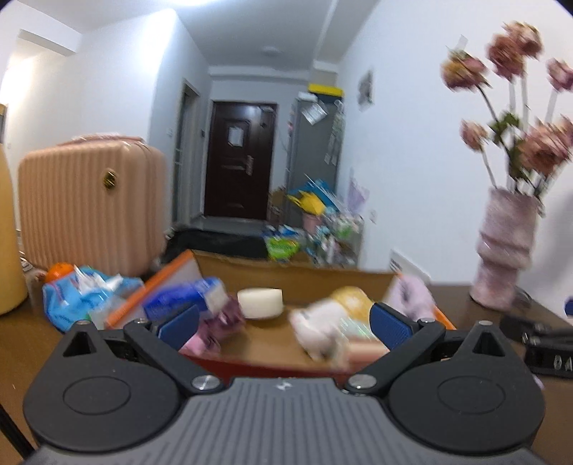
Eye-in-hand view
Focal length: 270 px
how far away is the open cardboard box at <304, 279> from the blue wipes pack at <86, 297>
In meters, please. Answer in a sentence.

The direct distance between the blue wipes pack at <86, 297> and the open cardboard box at <304, 279> works out to 0.31 m.

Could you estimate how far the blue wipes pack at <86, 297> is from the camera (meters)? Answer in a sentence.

The photo places the blue wipes pack at <86, 297> at a depth of 0.25 m.

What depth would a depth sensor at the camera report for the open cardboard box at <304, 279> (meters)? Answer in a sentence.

The distance between the camera and the open cardboard box at <304, 279> comes out to 0.40 m.

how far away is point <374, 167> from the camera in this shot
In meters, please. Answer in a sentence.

From the lens, point <374, 167> is about 1.82 m away.

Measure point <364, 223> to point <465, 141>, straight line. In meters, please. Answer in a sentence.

Going straight from point <364, 223> to point <465, 141> covers 1.54 m.

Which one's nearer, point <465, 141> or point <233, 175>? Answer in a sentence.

Out of point <465, 141> and point <233, 175>, closest to the camera is point <465, 141>.

